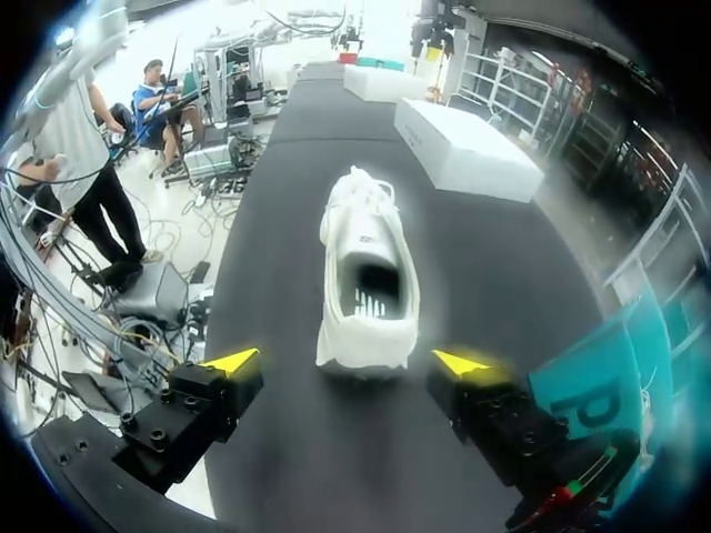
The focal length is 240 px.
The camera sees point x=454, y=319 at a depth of 0.26 meters.
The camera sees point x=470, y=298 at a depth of 0.28 meters.
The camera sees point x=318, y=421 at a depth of 0.19 meters.
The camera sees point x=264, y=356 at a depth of 0.22 meters.
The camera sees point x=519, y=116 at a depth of 2.21 meters.
